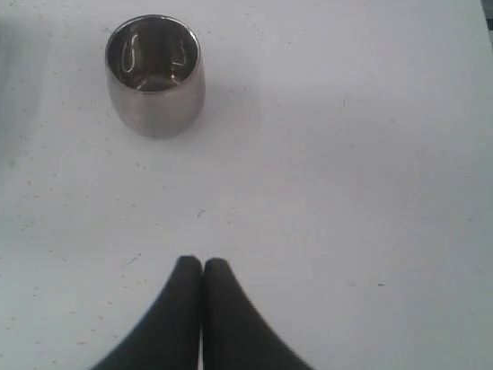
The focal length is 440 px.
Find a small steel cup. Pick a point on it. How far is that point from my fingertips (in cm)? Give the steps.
Where the fingertips would meet: at (202, 300), depth: about 12.0 cm
Small steel cup: at (154, 67), depth: about 36.1 cm
Forward = object depth - fingertip depth = 36.1 - 12.0 = 24.1 cm
Right of the fingertips: about -4.0 cm
Down from the fingertips: about -12.6 cm
Total distance = sqrt(forward^2 + right^2 + down^2) = sqrt(24.1^2 + (-4.0)^2 + (-12.6)^2) = 27.5 cm
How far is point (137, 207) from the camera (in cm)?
34.7
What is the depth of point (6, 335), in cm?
31.0
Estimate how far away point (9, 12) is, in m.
0.43
